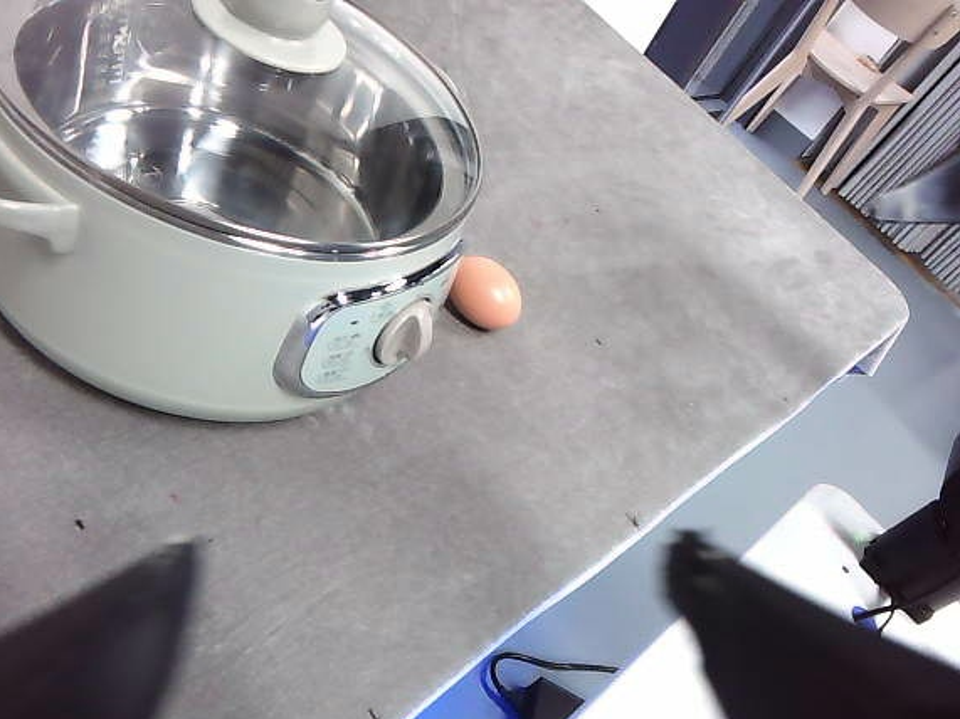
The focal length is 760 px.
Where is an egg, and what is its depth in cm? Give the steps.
Position in the image: (485, 294)
Edges: (477, 326), (498, 262)
Apparent size = sqrt((498 - 477)^2 + (326 - 262)^2) = 67 px
Real size ≈ 4.8 cm
Depth = focal length * real size / apparent size = 760 * 4.8 / 67 = 54.4 cm
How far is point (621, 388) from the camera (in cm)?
56.7
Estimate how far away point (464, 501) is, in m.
0.440
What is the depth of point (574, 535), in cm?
45.9
